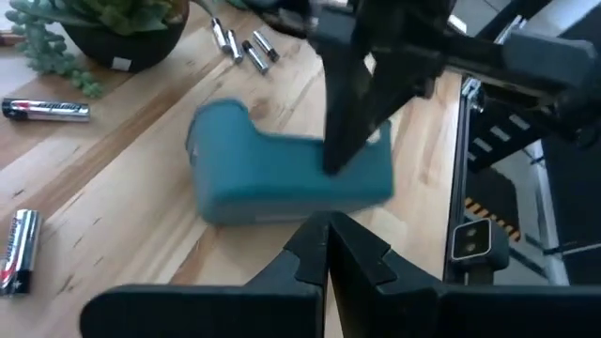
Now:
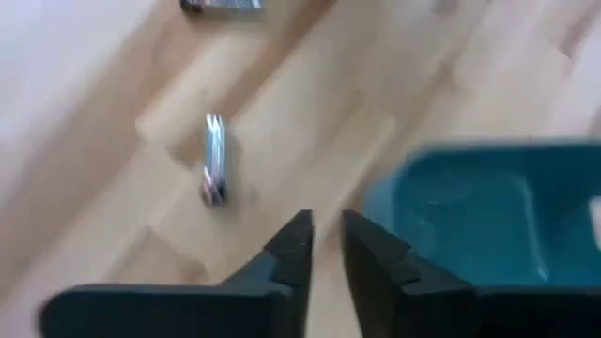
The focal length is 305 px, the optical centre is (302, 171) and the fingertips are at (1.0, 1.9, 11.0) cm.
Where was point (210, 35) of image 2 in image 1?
[37, 139]
